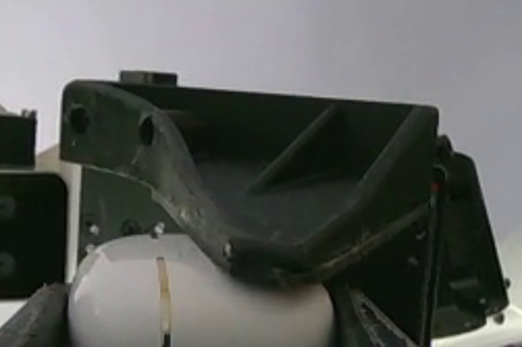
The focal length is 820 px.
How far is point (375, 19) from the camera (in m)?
0.69
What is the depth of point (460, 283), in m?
0.33
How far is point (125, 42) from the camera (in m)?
0.72
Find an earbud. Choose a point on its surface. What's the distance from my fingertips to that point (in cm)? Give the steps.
Where the fingertips would meet: pixel (207, 300), depth ≈ 14.9 cm
Earbud: pixel (171, 337), depth ≈ 12.2 cm
Forward = object depth − fingertip depth = 12.2 − 14.9 = -2.7 cm
Right of the fingertips ≈ -0.5 cm
Down from the fingertips ≈ 0.2 cm
Distance = √(forward² + right² + down²) = √((-2.7)² + (-0.5)² + 0.2²) = 2.8 cm
